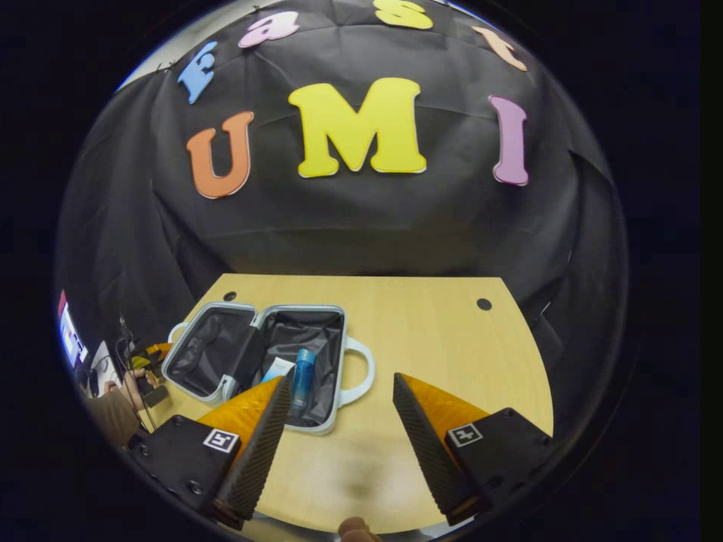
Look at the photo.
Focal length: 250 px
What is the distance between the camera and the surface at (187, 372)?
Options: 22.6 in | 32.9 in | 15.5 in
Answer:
15.5 in
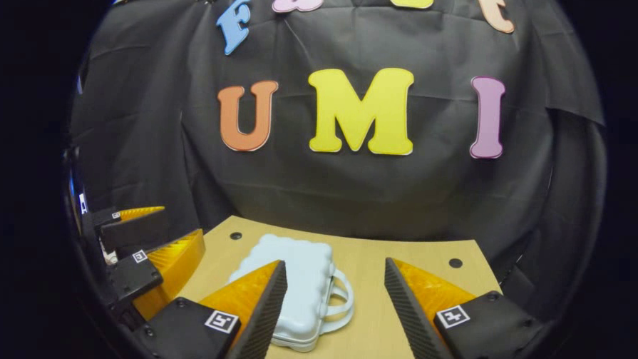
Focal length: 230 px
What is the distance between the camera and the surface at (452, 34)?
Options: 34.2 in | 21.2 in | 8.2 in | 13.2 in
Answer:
21.2 in
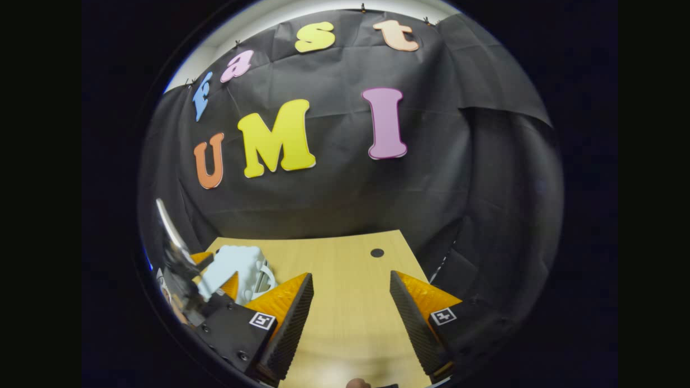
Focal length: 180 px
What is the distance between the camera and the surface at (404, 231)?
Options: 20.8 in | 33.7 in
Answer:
33.7 in
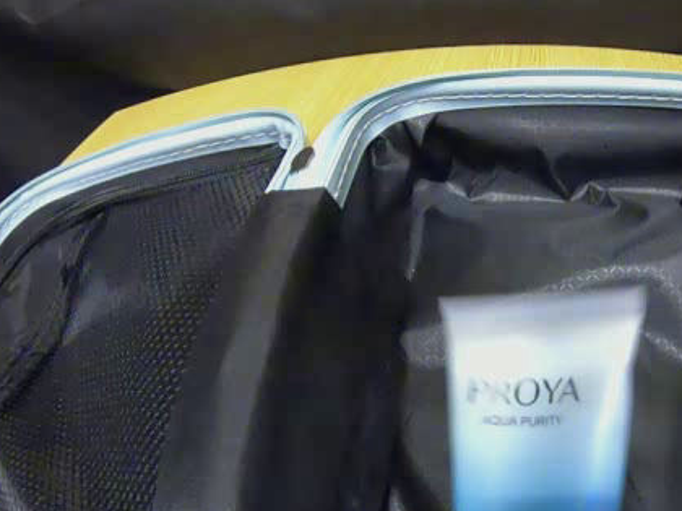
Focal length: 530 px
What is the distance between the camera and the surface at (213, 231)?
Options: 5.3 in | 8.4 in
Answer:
8.4 in
